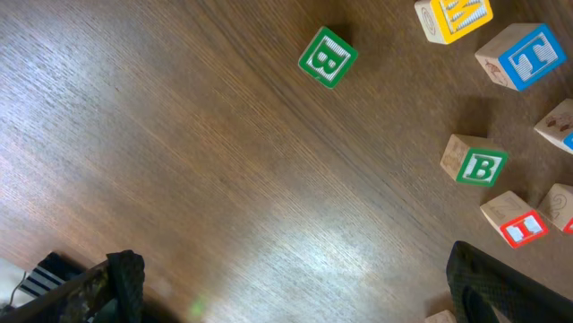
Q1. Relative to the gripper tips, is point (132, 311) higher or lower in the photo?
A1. lower

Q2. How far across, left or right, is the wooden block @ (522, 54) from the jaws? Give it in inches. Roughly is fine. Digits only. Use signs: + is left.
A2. -6

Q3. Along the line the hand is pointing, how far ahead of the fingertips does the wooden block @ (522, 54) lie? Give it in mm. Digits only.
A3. 124

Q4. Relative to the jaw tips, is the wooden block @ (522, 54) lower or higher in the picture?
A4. higher

